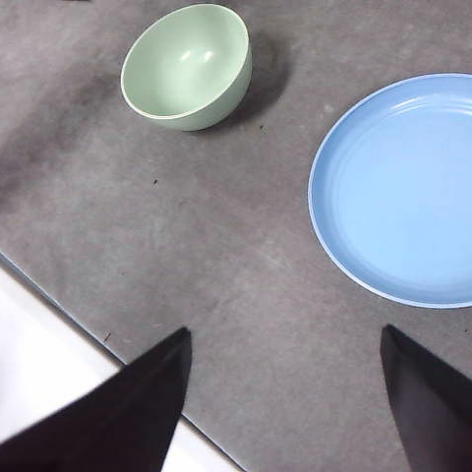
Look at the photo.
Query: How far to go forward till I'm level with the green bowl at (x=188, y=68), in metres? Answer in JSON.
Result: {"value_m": 0.420}
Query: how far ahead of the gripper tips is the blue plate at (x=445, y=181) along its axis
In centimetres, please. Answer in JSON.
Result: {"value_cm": 25.4}
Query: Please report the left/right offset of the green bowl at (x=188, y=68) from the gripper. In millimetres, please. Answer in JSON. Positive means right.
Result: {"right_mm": -106}
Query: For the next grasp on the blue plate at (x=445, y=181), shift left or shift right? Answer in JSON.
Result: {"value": "right"}
